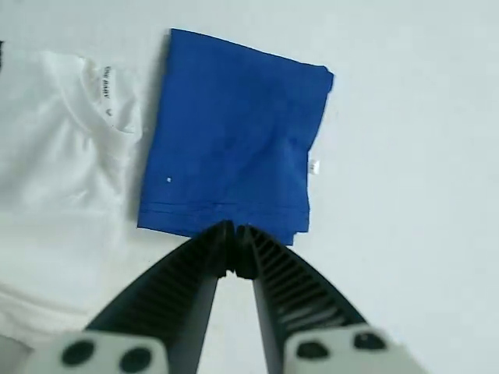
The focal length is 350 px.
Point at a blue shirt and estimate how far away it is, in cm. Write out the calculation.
Location: (234, 132)
Edge pixels: (155, 127), (308, 156)
Size in the image = √((308 − 155)² + (156 − 127)²) = 156 px
Real size ≈ 13.0 cm
Distance = focal length × real size / size in the image = 350 × 13.0 / 156 = 29.2 cm
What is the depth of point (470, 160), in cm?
38.7
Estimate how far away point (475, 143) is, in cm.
39.1
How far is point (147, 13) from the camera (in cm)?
29.6
